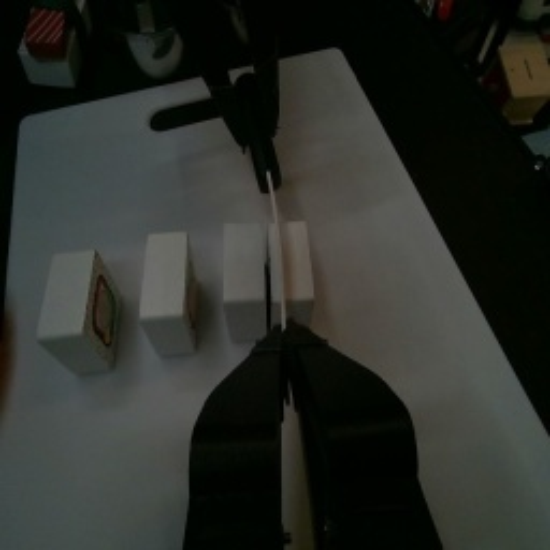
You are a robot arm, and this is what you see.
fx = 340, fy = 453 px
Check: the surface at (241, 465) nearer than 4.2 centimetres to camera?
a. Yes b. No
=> b
